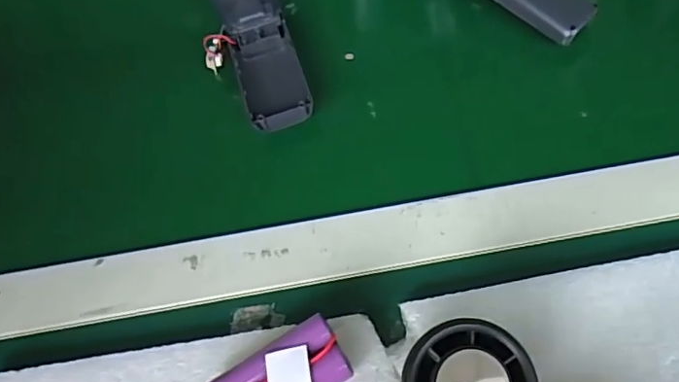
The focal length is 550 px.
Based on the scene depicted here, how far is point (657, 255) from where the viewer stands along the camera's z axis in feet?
0.934

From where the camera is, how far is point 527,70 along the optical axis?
0.494m

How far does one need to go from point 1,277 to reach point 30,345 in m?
0.056

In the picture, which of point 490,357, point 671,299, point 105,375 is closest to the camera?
point 490,357

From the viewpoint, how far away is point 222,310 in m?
0.325

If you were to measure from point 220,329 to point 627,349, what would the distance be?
0.216 metres

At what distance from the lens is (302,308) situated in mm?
320

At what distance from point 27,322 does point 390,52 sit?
35.5 cm

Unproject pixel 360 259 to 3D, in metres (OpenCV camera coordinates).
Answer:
(0.014, 0.040, 0.328)

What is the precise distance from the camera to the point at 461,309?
0.292 m

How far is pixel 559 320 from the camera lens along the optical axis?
281 millimetres

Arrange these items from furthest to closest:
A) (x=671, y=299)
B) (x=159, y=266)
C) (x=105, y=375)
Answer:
1. (x=159, y=266)
2. (x=105, y=375)
3. (x=671, y=299)

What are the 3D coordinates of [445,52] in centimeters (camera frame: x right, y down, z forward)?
(10.2, -13.1, 51.0)

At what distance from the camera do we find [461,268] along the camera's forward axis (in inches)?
12.21

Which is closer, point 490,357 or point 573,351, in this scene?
point 490,357

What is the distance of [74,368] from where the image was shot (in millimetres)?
309

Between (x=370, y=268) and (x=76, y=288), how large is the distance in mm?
177

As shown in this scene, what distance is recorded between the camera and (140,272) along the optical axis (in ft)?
1.136

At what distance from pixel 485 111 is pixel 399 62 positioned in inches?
3.94

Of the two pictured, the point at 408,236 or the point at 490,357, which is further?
the point at 408,236

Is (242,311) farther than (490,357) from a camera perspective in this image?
Yes

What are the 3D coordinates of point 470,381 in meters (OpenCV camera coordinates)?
(0.054, 0.077, 0.222)

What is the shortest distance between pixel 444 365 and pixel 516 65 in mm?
349
